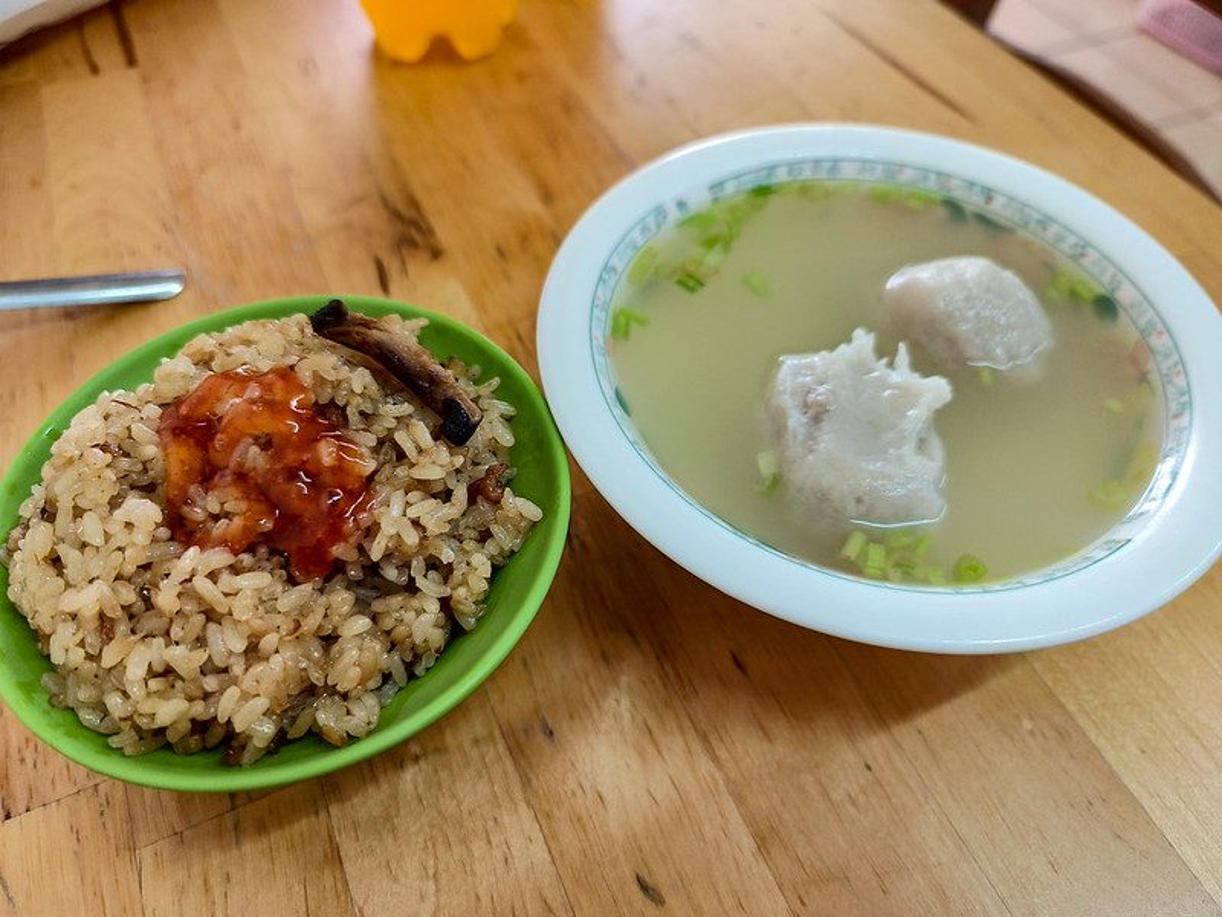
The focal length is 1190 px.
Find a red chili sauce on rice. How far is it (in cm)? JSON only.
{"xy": [261, 469], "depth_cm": 21.5}
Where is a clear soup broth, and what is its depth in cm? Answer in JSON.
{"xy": [828, 292], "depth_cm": 30.5}
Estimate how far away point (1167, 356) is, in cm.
26.7
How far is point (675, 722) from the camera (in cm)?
23.1
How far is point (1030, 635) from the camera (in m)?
0.214
